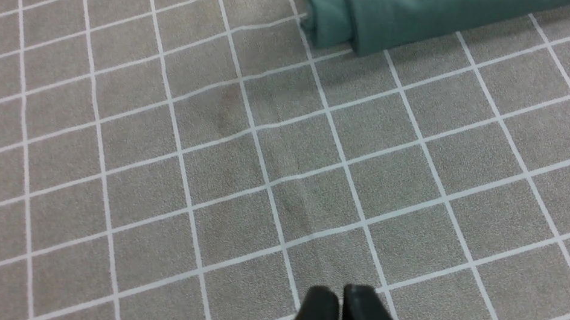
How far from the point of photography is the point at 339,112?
0.341m

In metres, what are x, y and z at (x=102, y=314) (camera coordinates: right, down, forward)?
(-0.100, 0.085, 0.306)

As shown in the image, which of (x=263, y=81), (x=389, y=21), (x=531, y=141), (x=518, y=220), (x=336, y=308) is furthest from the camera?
(x=263, y=81)

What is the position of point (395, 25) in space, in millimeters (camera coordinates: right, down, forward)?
(69, -83, 338)

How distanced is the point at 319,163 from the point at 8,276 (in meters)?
0.192

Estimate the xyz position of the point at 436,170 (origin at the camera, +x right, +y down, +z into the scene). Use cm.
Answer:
(8.8, 0.6, 31.2)

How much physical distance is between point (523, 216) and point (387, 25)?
0.141 meters

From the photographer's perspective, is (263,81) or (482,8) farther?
(263,81)

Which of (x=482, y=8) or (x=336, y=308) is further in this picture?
(x=482, y=8)

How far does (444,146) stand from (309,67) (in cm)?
10.4

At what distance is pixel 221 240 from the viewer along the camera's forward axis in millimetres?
315

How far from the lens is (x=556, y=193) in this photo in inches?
11.56

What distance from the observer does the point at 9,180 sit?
0.358 meters

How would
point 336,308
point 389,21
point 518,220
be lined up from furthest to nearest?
point 389,21 > point 518,220 > point 336,308

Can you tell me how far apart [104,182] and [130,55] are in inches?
3.80

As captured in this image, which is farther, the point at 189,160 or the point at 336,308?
the point at 189,160

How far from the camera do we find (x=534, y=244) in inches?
11.13

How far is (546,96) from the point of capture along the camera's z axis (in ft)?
1.055

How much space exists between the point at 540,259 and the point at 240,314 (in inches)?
6.42

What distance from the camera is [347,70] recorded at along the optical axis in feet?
1.164

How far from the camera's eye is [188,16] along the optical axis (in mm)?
398

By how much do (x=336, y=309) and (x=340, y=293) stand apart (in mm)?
183

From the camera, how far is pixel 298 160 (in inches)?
13.00
